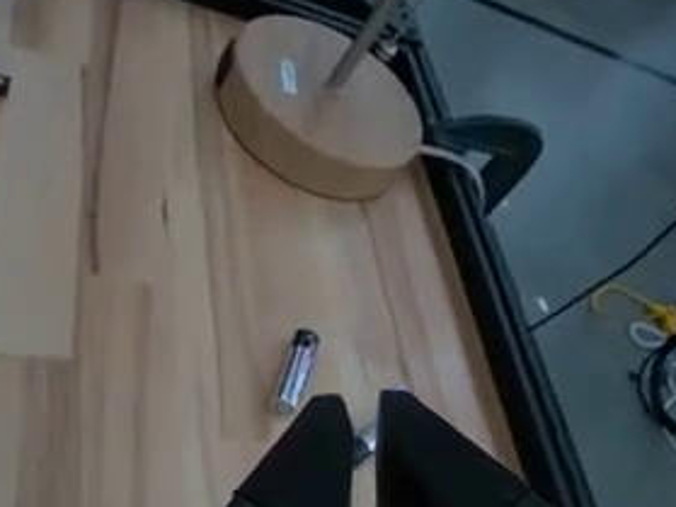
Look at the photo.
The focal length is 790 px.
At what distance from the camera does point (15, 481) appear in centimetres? I'd estimate 29.6 cm.
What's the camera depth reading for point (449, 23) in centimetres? Close to 285.9 cm.
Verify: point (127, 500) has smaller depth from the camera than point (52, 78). yes
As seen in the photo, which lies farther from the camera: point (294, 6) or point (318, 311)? I think point (294, 6).
